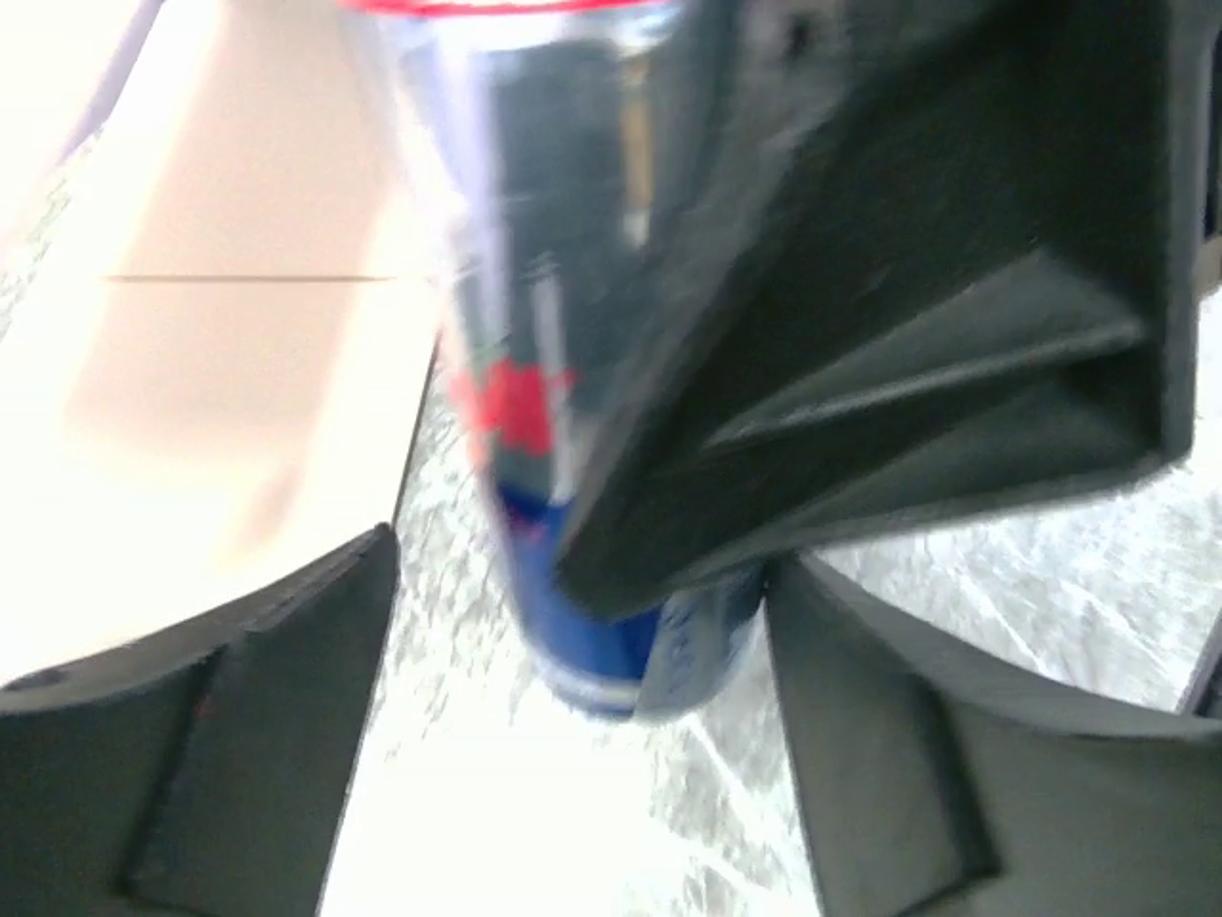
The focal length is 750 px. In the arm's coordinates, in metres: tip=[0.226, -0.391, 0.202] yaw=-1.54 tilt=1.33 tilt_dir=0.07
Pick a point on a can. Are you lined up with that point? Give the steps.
Can: at (548, 144)
Where the gripper would land if it went straight down: (578, 552)
Gap right in the picture: about 0.012 m, after correcting for the viewing angle (in raw pixels, the point is left of the landing spot)
Gap up in the picture: about 0.015 m
Picture right, in the arm's axes = (cos(yaw), sin(yaw)) = (cos(-1.54), sin(-1.54)) = (0.031, -1.000)
Picture up, in the arm's axes = (-sin(yaw), cos(yaw)) = (1.000, 0.031)
Move = gap right * picture right + gap up * picture up = 0.012 * (0.031, -1.000) + 0.015 * (1.000, 0.031) = (0.015, -0.012) m
New position = tip + move = (0.226, -0.391) + (0.015, -0.012) = (0.241, -0.403) m
Length of the move = sqrt(0.015^2 + (-0.012)^2) = 0.019 m
Lined up (within 0.02 m)? 0.019 < 0.02, so yes
